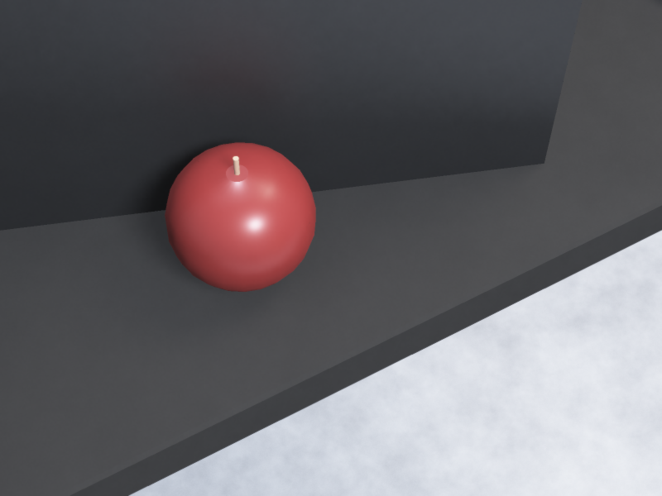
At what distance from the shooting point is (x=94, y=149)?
559 millimetres

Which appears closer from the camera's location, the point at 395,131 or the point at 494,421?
the point at 395,131

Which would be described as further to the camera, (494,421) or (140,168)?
(494,421)

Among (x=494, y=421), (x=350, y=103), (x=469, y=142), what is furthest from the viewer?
(x=494, y=421)

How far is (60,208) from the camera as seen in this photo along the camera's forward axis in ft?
1.933

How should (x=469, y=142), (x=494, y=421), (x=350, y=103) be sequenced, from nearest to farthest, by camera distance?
(x=350, y=103) < (x=469, y=142) < (x=494, y=421)

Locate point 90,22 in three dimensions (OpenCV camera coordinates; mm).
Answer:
(-98, -92, 497)

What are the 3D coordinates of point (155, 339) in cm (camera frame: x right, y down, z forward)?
(-8.1, 4.2, 55.9)

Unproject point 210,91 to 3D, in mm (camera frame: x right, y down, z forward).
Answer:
(-54, -70, 540)

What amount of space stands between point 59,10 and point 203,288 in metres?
0.152

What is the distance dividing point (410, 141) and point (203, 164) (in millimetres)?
108

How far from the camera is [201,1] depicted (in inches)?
19.57

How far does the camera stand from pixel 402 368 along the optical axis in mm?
1365

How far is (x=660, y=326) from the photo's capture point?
140.1 cm

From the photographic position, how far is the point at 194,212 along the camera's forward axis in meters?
0.532

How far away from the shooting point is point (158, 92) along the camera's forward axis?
1.757ft

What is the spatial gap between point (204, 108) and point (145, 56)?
1.69 inches

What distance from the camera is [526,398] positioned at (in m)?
1.343

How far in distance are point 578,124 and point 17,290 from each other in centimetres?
29.8

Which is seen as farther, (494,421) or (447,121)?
(494,421)

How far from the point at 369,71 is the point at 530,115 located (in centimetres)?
9.2

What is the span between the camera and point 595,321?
1.404 metres

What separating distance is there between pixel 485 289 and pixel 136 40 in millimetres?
201
